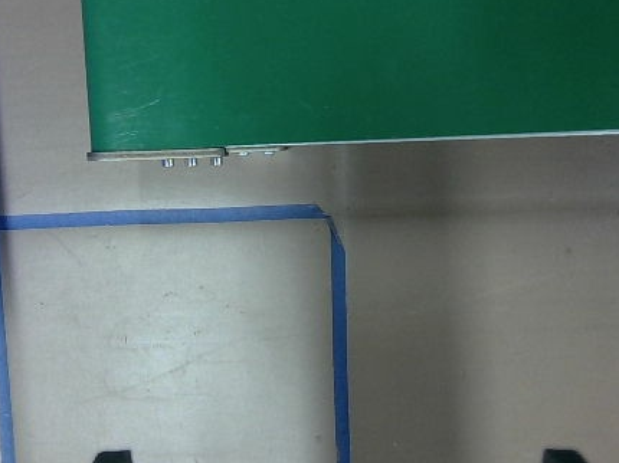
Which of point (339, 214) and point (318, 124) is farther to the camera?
point (339, 214)

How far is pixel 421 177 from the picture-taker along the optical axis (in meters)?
0.46

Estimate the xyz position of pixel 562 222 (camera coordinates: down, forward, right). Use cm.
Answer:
(-0.7, 46.7, 17.5)

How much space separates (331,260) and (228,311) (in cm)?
8.1

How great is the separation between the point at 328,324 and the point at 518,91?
200 millimetres

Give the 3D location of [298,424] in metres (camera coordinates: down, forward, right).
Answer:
(0.138, 0.479, -0.008)

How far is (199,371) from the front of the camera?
47.2 cm

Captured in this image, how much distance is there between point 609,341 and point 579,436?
72mm

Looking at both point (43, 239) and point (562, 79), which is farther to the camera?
point (43, 239)

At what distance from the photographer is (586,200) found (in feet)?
1.53

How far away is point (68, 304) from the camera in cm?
46.4

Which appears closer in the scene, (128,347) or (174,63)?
(174,63)

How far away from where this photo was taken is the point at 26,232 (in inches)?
17.99

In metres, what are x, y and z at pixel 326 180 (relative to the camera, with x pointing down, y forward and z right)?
(-0.035, 0.458, 0.011)

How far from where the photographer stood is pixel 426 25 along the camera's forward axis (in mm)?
380

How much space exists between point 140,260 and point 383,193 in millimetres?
175

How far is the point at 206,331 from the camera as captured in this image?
1.538 ft

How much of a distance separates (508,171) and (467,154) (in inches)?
1.23

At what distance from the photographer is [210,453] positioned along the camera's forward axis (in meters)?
0.48

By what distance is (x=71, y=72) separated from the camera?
445 millimetres

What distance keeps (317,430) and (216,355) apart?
9.0cm
